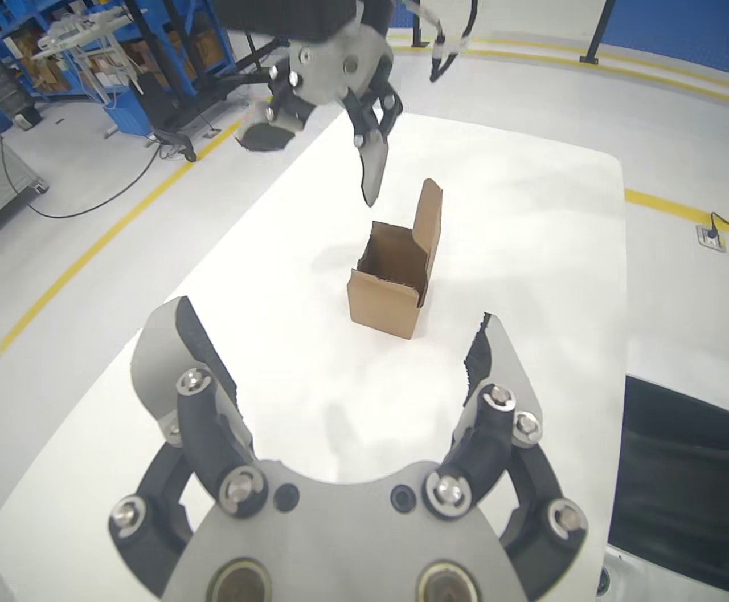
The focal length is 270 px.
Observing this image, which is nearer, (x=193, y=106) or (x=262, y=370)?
(x=262, y=370)

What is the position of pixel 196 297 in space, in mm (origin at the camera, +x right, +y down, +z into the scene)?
(-232, -10, 411)

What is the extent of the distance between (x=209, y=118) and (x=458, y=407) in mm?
2767

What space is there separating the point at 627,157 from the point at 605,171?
142.7 cm

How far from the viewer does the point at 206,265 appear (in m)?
0.44

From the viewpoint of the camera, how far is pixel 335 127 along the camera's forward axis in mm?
611

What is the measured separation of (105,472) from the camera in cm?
29.7

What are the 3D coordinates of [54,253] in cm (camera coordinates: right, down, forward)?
(-183.1, -31.5, 157.5)

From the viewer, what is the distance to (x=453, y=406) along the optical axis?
0.30 metres

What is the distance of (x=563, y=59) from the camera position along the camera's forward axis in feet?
6.16

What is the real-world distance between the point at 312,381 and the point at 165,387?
10.30 inches

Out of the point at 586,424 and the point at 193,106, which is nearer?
the point at 586,424

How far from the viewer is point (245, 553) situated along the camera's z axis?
0.05 m

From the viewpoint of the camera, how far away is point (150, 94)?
1.67 meters

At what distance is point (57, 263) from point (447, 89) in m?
2.79

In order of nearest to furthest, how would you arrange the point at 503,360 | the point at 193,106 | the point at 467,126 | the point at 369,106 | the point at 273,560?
1. the point at 273,560
2. the point at 503,360
3. the point at 369,106
4. the point at 467,126
5. the point at 193,106

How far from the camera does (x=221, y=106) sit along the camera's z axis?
2222 mm

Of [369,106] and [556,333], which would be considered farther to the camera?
[556,333]

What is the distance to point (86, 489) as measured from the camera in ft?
0.94

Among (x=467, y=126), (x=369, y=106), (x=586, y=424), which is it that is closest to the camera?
(x=369, y=106)

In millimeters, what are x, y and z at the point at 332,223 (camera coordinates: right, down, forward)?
(-26, -136, 461)

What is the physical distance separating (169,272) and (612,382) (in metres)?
1.60

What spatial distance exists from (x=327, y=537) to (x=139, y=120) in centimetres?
305.9
